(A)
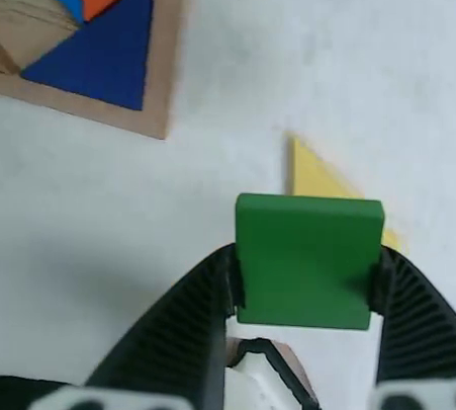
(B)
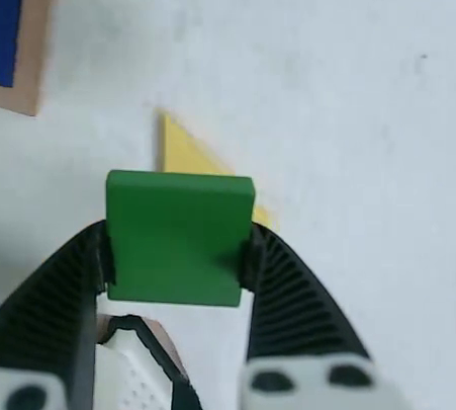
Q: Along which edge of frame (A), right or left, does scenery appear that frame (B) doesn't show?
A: left
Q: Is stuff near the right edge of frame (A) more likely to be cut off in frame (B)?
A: no
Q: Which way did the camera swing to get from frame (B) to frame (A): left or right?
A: left
